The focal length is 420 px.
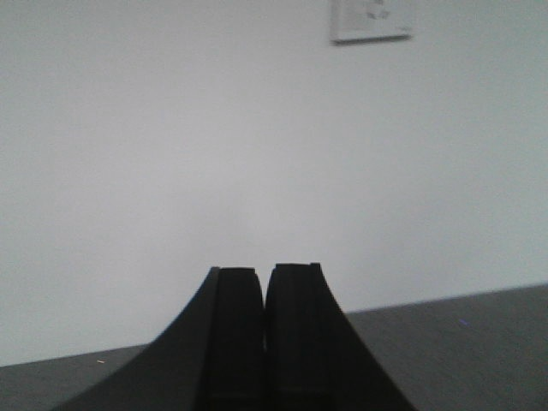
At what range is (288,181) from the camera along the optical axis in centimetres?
53.8

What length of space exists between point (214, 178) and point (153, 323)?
217 mm

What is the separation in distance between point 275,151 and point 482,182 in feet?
0.975

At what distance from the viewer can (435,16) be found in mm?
505

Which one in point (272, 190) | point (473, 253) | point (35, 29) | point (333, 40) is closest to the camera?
point (35, 29)

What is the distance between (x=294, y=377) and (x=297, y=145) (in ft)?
1.513

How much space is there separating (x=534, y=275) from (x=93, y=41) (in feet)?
2.270

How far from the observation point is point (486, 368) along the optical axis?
1.679ft

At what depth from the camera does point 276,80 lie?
497 mm

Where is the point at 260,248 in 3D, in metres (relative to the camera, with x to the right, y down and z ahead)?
(-0.003, 0.081, 0.564)

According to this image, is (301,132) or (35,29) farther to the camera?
(301,132)

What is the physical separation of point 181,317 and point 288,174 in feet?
1.482

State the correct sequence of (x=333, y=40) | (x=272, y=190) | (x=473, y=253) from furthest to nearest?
(x=473, y=253) → (x=272, y=190) → (x=333, y=40)

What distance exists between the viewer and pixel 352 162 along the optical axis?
546 millimetres

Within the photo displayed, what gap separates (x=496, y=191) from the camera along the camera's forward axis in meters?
0.596

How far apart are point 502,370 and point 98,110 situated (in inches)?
21.87

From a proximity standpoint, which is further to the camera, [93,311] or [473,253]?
[473,253]

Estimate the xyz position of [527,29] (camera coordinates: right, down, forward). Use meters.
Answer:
(0.326, -0.196, 0.526)

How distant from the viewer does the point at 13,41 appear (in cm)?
43.6

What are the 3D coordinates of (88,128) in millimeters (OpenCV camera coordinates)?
(-193, -67, 473)

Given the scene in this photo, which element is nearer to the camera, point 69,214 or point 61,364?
point 69,214

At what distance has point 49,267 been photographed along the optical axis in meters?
0.517

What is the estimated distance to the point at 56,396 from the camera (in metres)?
0.500
